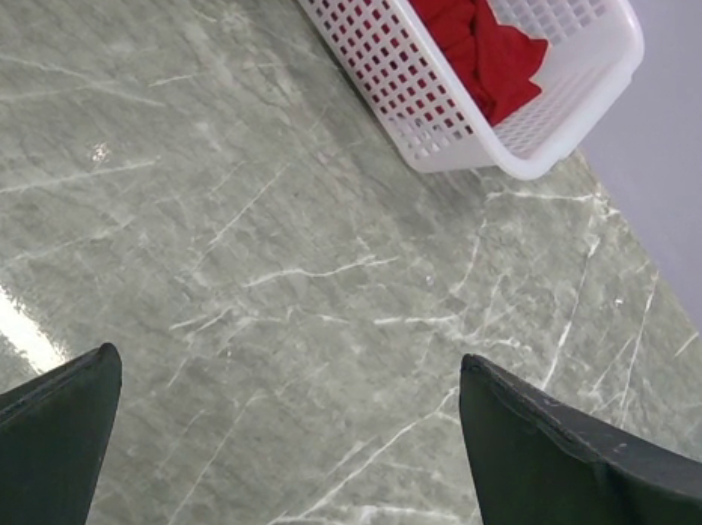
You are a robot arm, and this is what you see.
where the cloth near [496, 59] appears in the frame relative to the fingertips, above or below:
above
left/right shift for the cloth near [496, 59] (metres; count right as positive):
+0.156
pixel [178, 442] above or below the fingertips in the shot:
below
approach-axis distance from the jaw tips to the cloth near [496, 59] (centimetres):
38.6
